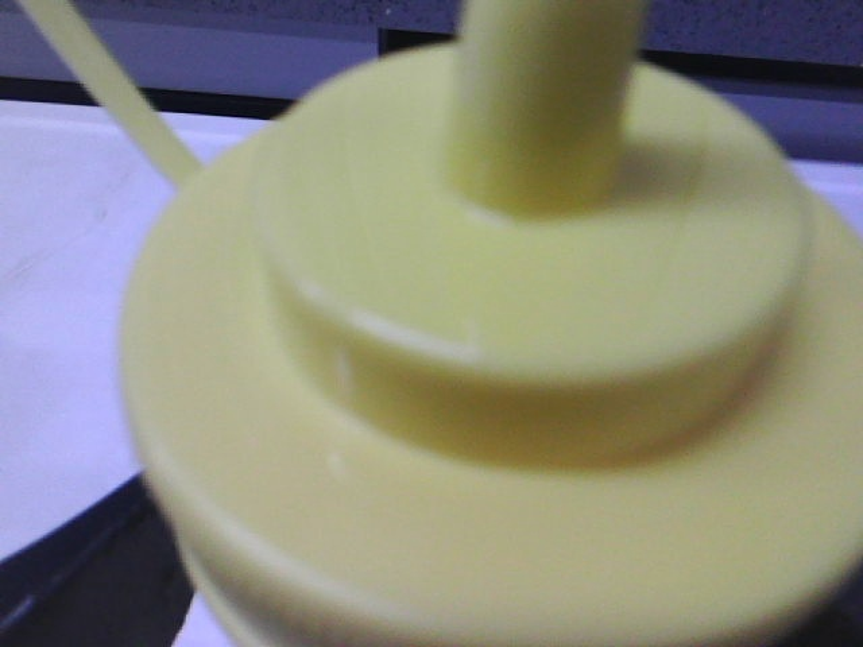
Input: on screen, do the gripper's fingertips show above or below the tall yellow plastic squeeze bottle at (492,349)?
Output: The gripper's fingertips appear below the tall yellow plastic squeeze bottle at (492,349) in the picture.
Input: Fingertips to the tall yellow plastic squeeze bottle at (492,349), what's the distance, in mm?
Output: 86 mm from the fingertips.
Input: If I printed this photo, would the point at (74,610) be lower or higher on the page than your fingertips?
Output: The point at (74,610) is lower in the photo.
